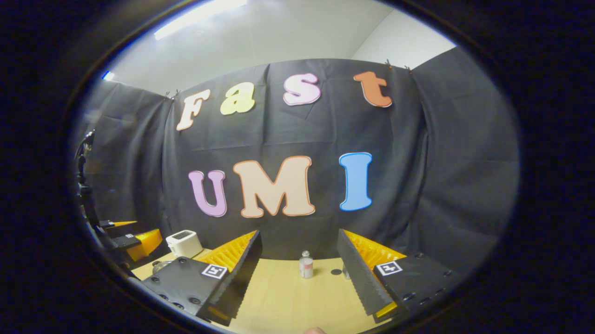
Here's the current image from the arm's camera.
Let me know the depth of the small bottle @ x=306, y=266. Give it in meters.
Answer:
0.513 meters
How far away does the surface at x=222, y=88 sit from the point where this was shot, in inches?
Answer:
27.4 inches
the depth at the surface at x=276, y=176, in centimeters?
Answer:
68.5 centimeters
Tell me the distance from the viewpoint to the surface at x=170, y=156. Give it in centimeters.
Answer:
72.9 centimeters
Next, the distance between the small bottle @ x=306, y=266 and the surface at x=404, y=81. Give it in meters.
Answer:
1.235 meters
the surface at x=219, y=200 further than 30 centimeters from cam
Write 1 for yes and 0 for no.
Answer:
1
